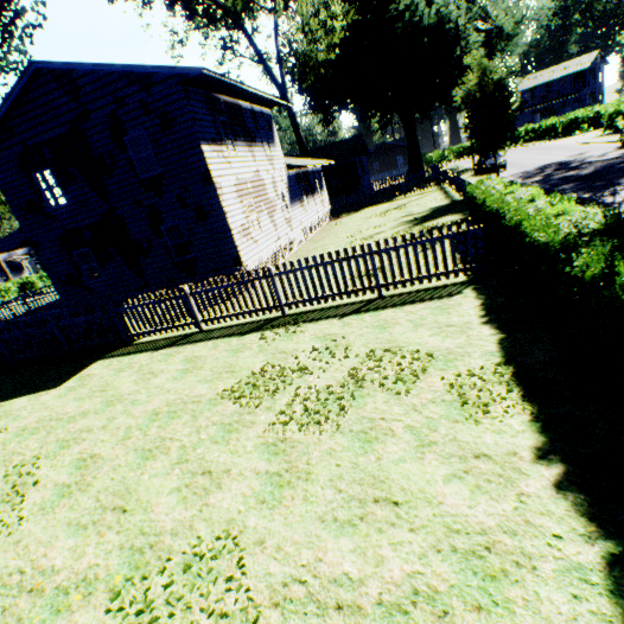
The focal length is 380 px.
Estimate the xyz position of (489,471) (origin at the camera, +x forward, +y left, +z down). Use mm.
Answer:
(4362, -2101, 1896)

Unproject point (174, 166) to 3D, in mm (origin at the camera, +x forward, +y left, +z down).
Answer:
(15471, 5419, -5716)

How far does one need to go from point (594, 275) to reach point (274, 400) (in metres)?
5.50

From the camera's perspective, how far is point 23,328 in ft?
49.8

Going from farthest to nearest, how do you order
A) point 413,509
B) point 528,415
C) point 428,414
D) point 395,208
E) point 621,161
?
point 395,208, point 621,161, point 428,414, point 528,415, point 413,509

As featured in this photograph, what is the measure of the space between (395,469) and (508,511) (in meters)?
1.38

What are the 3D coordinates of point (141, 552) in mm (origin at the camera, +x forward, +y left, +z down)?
(4714, 2155, 3051)

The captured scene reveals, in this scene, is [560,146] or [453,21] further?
[453,21]

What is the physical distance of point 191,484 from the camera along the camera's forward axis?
567 centimetres

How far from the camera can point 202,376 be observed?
9.42 meters

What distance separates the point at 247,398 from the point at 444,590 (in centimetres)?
516

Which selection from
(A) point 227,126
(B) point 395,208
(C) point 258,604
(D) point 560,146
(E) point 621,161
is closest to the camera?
(C) point 258,604

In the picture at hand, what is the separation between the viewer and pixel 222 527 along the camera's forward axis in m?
4.72

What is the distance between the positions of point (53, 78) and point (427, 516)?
63.6ft

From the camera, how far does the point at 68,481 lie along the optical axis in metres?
6.72

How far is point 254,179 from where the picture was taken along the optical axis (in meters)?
19.2

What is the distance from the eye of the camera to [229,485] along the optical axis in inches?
213

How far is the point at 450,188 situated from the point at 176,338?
27.0 m

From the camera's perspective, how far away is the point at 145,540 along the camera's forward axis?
4885mm

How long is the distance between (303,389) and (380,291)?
16.0ft

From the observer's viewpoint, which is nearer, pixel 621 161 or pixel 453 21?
pixel 621 161

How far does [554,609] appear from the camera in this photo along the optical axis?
115 inches

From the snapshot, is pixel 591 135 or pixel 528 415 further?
pixel 591 135
